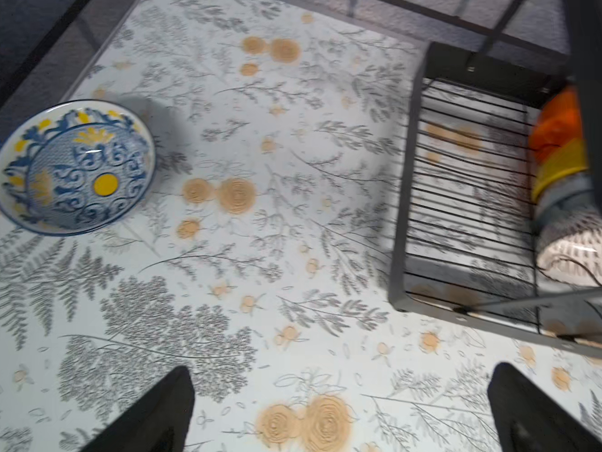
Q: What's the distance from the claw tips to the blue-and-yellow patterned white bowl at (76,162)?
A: 0.336 m
